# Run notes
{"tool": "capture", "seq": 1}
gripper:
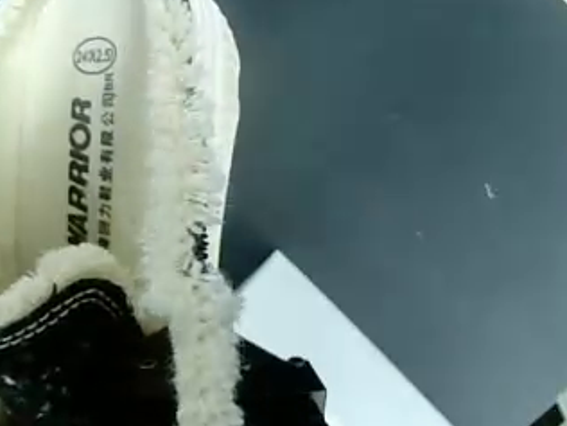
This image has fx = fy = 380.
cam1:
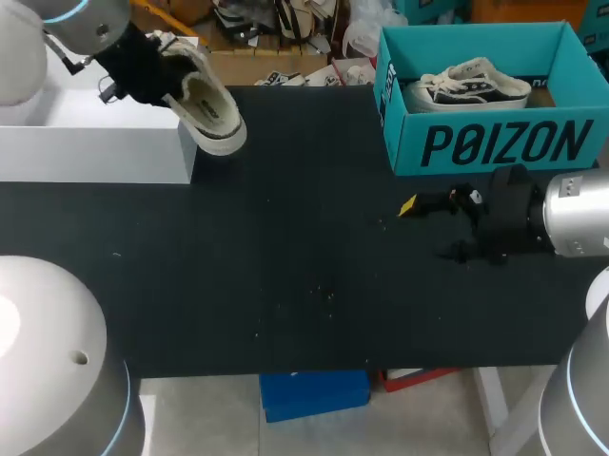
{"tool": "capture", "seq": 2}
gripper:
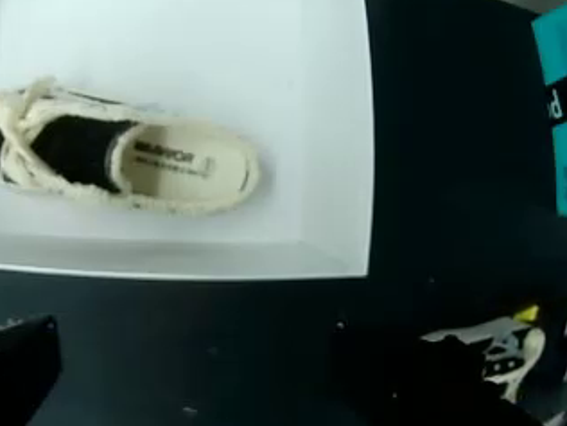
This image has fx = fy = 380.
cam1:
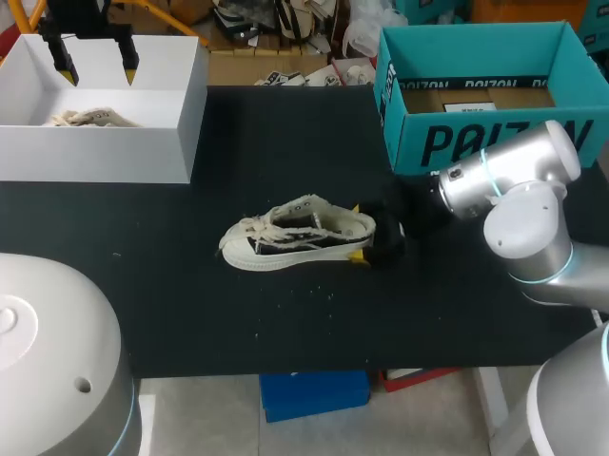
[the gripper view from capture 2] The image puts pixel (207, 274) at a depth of 20.8 cm.
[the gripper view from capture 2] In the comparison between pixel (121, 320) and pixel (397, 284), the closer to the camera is pixel (121, 320).
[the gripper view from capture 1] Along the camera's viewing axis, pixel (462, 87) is 29.2 cm out.
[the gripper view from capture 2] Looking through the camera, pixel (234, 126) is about 33.9 cm away.
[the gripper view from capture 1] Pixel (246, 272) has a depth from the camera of 36.8 cm.
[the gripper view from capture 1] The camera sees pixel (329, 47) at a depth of 31.0 cm.
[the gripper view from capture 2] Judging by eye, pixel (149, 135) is 29.6 cm from the camera.
